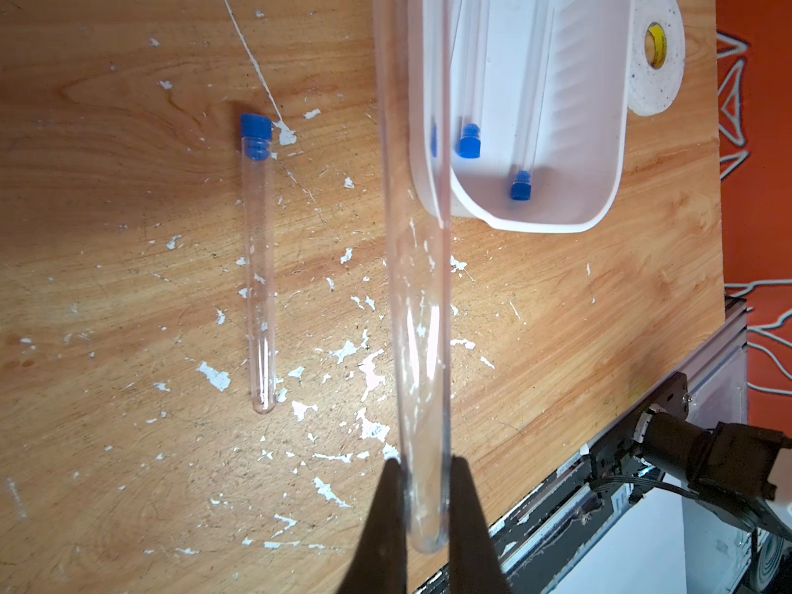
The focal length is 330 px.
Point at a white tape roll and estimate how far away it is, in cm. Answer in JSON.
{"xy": [652, 83], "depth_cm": 35.3}
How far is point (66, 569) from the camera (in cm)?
17.2
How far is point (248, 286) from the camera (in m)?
0.20
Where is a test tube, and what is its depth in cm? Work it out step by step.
Location: (256, 124)
Edges: (256, 114), (260, 412)
Size in the image = √((260 - 256)² + (412 - 114)²) = 298 px
Physical size ≈ 16.1 cm
Depth = focal length · physical size / size in the image = 330 · 16.1 / 298 = 17.8 cm
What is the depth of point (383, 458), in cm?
25.5
